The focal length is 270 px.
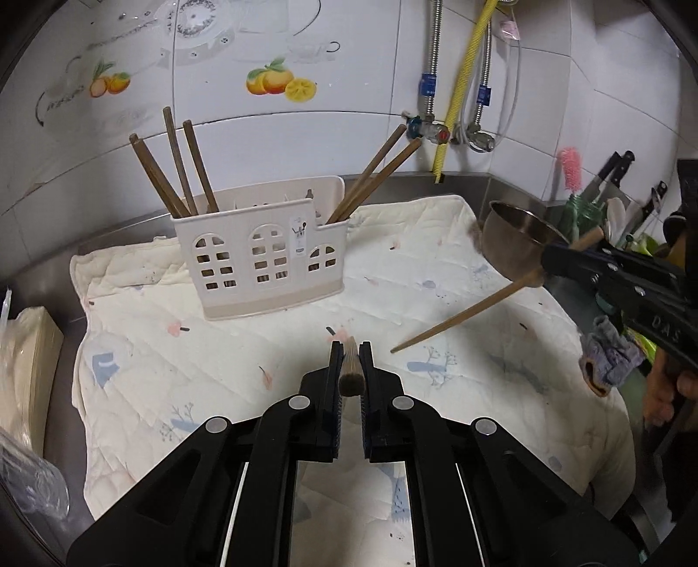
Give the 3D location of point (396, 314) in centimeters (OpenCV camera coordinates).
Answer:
(5.7, 4.1, 34.0)

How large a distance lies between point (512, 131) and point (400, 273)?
0.453 metres

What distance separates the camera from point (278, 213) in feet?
0.822

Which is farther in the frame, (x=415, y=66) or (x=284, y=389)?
(x=415, y=66)

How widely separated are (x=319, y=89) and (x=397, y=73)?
141 millimetres

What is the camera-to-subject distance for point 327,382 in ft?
0.295

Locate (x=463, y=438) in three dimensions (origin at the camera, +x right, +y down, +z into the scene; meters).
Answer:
(0.034, 0.047, 0.066)

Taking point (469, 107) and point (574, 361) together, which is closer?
point (574, 361)

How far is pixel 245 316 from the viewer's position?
0.315 meters

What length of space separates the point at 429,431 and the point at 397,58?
48.0cm

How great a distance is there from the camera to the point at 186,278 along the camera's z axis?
12.98 inches

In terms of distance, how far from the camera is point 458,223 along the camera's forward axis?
53.5 cm

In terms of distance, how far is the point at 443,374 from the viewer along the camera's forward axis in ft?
0.885

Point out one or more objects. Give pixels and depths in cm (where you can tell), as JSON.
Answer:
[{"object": "cream utensil holder", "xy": [261, 262], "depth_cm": 28.2}, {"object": "grey cloth", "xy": [610, 358]}, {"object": "quilted mat", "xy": [218, 349], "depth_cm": 27.2}, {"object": "wooden chopstick", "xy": [350, 375]}]

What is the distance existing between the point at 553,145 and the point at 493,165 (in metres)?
0.178

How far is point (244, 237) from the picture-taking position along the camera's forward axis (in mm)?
252

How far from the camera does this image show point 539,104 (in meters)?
0.371

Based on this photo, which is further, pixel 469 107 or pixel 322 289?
pixel 469 107
